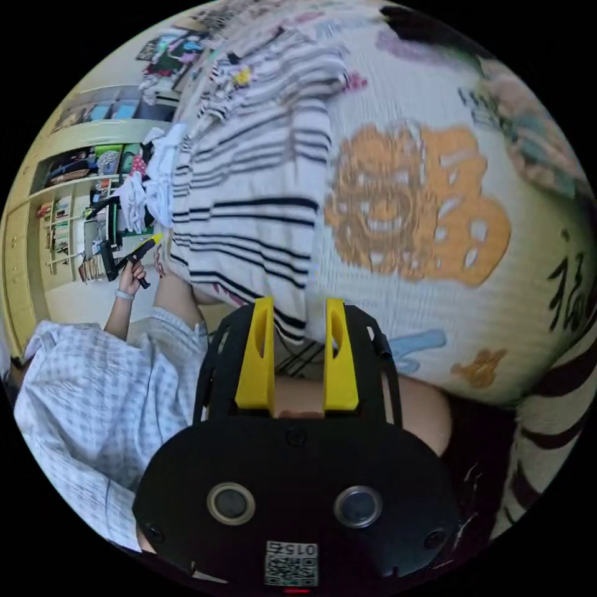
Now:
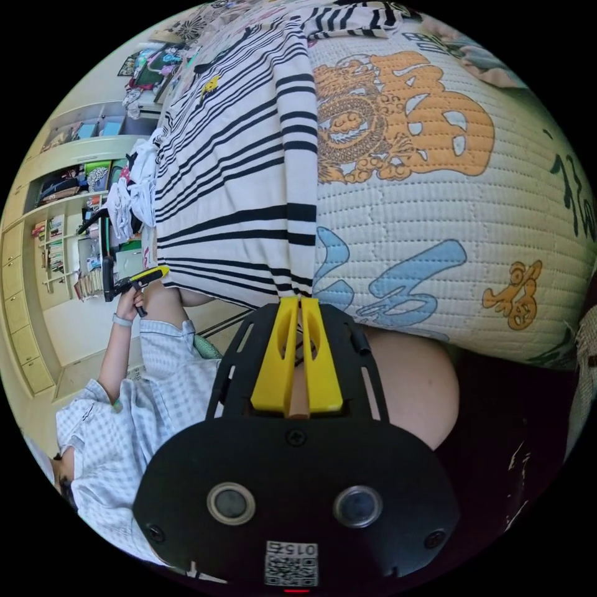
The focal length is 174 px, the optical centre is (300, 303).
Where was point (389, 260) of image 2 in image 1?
[391, 334]
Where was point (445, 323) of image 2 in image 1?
[422, 376]
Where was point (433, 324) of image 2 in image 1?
[413, 376]
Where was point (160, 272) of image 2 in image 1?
moved
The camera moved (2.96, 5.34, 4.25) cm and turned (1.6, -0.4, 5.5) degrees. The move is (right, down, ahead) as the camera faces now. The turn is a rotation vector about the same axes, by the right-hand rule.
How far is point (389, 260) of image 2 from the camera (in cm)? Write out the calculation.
Match in image 1: (391, 334)
Lens distortion: too large to triangulate
Depth ≈ 10.5 cm
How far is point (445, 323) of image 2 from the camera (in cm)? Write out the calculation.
Match in image 1: (422, 376)
Lens distortion: too large to triangulate
Depth ≈ 10.0 cm
